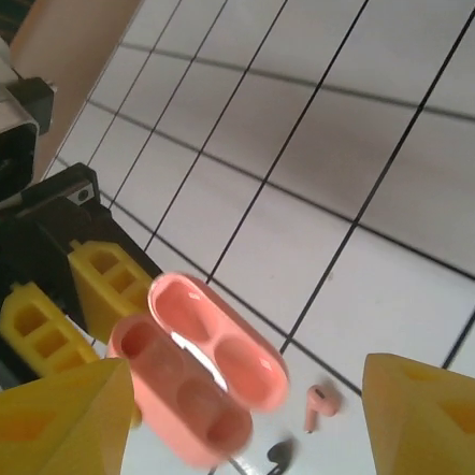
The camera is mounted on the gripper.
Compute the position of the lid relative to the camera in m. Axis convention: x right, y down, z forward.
[-0.018, 0.031, 0.153]

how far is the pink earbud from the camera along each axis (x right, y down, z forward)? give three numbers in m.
[0.056, 0.118, 0.281]

